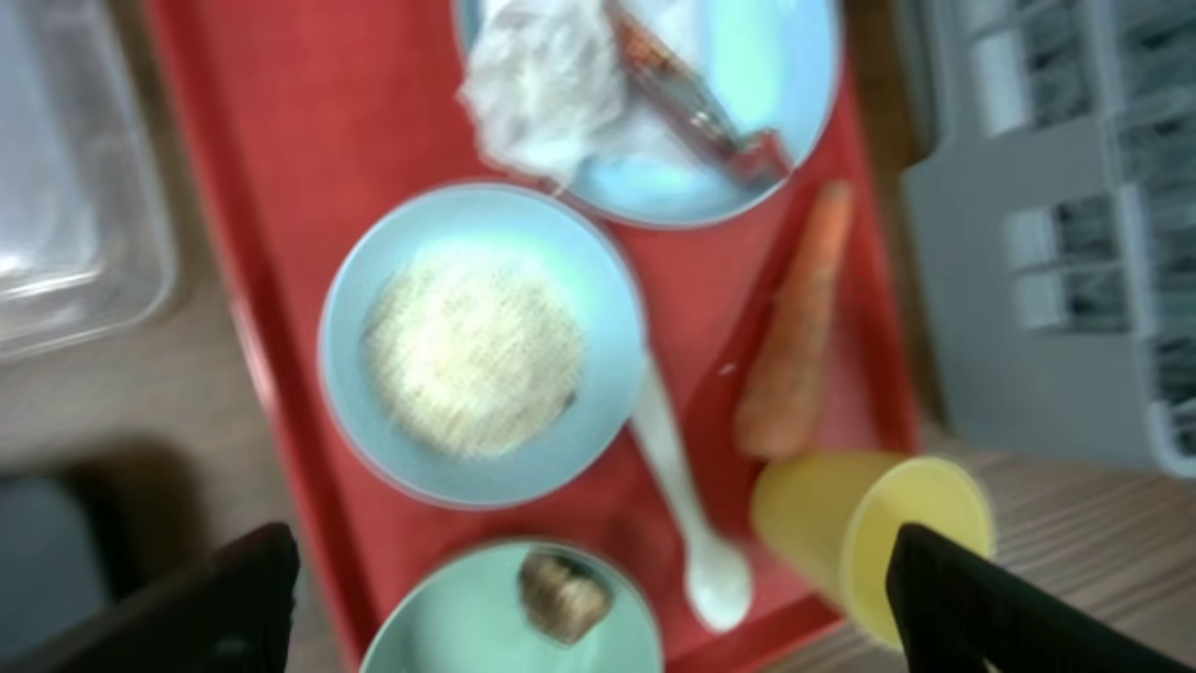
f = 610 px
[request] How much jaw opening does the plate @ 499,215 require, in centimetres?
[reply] 11.7 centimetres
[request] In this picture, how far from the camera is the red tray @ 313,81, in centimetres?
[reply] 24.6 centimetres
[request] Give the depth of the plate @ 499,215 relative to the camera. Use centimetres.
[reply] 23.8 centimetres
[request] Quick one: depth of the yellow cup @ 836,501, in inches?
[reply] 9.5 inches
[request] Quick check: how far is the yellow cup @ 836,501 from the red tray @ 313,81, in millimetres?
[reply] 271 millimetres
